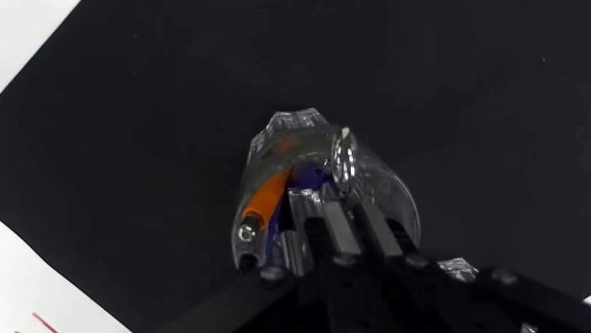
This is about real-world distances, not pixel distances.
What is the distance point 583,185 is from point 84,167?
0.322 metres

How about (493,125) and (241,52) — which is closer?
(241,52)

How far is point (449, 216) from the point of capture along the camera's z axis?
347 mm

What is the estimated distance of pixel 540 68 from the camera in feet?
1.023

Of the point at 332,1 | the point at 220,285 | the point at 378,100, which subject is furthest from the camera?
the point at 220,285

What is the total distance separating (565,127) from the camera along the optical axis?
1.070ft

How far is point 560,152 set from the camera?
33.2 cm

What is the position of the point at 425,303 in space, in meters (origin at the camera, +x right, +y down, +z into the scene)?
(0.027, 0.029, 0.111)

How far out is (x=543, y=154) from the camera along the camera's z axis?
0.332m

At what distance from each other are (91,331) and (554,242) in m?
0.336

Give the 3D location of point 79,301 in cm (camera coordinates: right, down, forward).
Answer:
(-16.0, 10.0, 36.3)

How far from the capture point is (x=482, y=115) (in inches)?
12.65

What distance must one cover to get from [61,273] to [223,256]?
0.119m

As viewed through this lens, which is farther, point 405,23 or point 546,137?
point 546,137

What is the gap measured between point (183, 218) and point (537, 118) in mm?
231

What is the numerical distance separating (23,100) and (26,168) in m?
0.046

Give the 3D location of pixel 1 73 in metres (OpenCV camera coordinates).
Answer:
(-0.180, -0.057, 0.297)

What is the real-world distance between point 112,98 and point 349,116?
5.78 inches

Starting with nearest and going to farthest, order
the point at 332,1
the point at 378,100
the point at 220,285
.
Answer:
the point at 332,1 → the point at 378,100 → the point at 220,285

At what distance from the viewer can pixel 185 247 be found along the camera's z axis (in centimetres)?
34.8

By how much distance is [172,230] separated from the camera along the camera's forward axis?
343 mm

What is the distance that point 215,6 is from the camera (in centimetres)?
28.9

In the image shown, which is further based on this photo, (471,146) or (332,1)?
(471,146)
